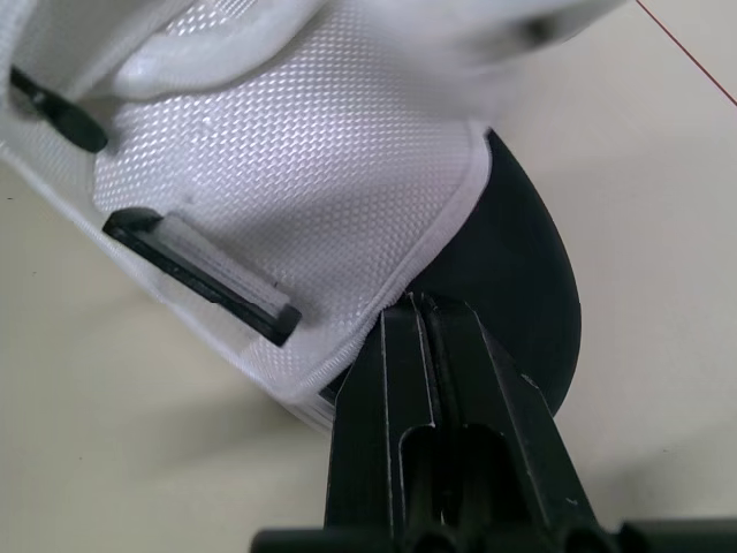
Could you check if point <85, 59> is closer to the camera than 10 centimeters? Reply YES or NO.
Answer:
YES
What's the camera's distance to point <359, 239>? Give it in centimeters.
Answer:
8.7 centimeters
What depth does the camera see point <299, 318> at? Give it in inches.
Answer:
3.2 inches
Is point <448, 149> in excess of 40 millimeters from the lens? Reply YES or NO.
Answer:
YES
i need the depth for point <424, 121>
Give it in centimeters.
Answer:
9.2 centimeters
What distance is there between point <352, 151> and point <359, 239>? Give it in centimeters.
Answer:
1.7 centimeters
